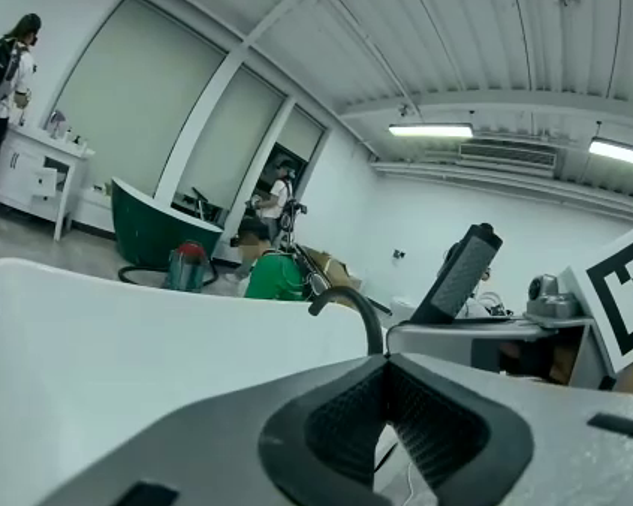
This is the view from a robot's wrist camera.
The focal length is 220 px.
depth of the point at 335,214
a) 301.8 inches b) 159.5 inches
b)
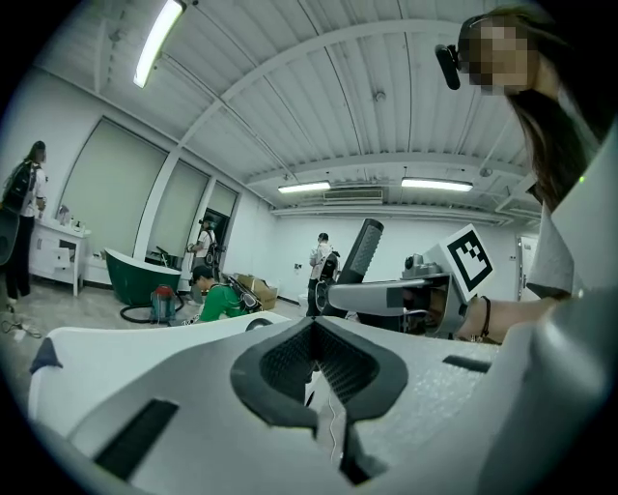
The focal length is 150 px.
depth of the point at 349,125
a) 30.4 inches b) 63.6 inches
b)
